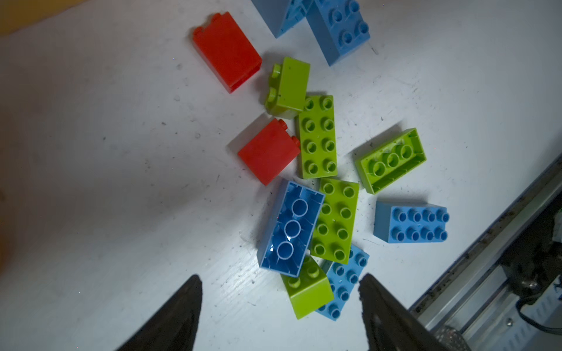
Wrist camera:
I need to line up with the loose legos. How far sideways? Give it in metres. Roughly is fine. right: 0.05
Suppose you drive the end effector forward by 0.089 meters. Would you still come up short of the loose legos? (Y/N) N
